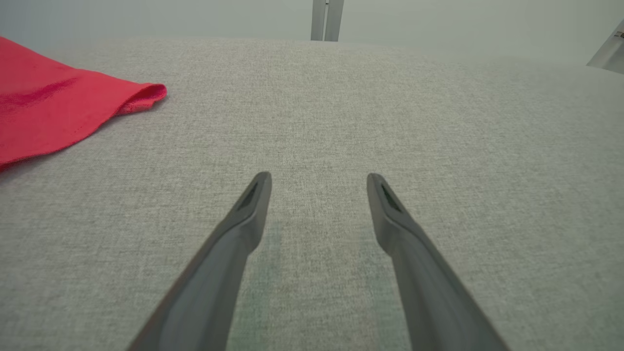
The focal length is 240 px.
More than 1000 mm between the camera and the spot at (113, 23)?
nope
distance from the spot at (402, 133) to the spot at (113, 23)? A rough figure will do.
approx. 744 mm
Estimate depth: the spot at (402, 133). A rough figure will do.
approx. 184 mm
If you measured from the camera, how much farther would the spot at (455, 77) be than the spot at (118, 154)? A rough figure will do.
approx. 114 mm
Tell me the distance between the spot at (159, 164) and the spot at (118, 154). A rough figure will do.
approx. 30 mm
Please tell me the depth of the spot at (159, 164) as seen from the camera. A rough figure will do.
approx. 148 mm
